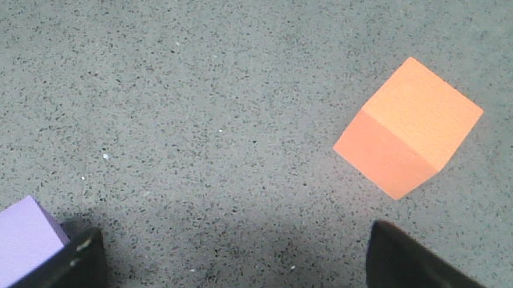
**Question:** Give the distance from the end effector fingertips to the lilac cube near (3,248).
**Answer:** 15.4 centimetres

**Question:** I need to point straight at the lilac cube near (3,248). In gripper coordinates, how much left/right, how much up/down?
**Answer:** 11.8 centimetres to the left; 5.4 centimetres down

